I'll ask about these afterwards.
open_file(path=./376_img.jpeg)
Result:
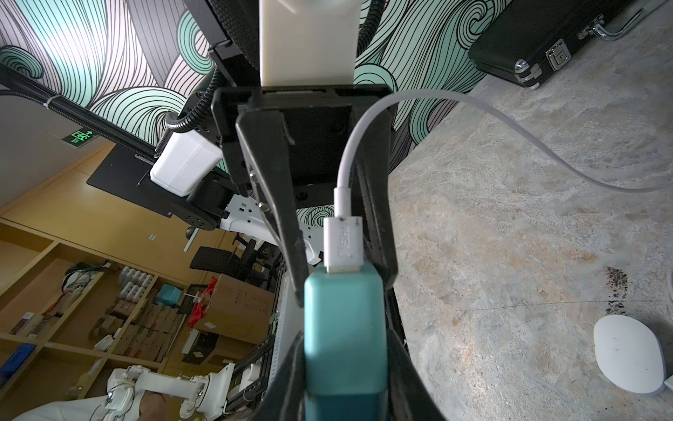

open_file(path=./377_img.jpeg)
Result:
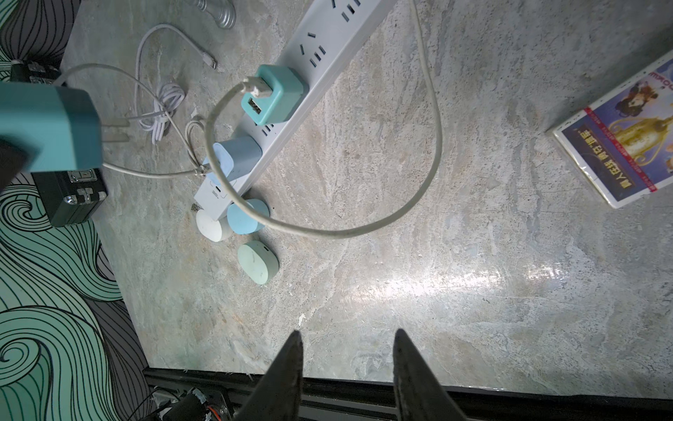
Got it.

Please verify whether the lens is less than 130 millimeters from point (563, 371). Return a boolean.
false

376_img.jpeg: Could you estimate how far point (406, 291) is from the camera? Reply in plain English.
Judging by eye, point (406, 291) is 465 millimeters from the camera.

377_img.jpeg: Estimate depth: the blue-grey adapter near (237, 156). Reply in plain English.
The estimated depth of the blue-grey adapter near (237, 156) from the camera is 247 millimeters.

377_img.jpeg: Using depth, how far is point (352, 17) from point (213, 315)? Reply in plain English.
The vector from point (352, 17) to point (213, 315) has a length of 477 millimeters.

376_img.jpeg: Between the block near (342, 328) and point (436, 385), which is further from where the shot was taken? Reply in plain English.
Of point (436, 385) and the block near (342, 328), the one farther from the camera is point (436, 385).

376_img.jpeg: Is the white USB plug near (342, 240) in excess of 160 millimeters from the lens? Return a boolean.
false

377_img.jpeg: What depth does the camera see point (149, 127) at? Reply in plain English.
The camera sees point (149, 127) at a depth of 409 millimeters.

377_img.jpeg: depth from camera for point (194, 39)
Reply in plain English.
From where the picture was taken, point (194, 39) is about 324 millimeters away.

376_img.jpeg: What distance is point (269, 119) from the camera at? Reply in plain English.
The camera sees point (269, 119) at a depth of 106 millimeters.

